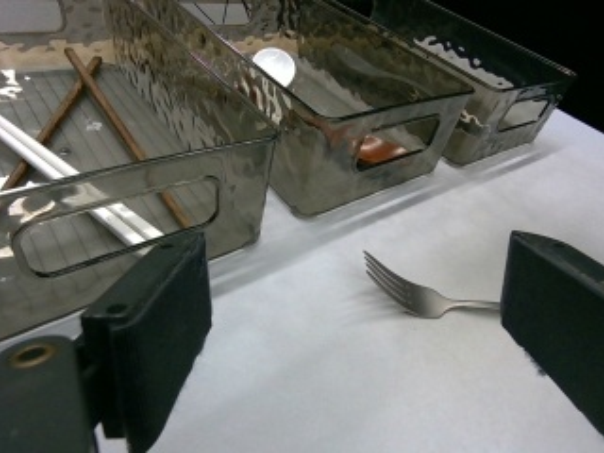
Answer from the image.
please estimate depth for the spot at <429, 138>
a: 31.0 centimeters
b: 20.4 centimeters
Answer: a
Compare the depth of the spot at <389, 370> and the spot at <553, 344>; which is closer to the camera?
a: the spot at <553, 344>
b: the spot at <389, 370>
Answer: a
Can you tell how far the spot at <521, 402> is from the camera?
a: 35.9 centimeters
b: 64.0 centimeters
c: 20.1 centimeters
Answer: c
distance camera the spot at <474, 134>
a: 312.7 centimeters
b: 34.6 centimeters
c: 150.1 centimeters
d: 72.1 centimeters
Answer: b
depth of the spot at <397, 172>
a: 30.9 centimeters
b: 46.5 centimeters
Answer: a
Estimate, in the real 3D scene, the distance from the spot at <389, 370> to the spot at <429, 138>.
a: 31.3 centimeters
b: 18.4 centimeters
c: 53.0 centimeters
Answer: b
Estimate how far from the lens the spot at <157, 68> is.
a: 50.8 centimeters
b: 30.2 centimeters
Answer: b
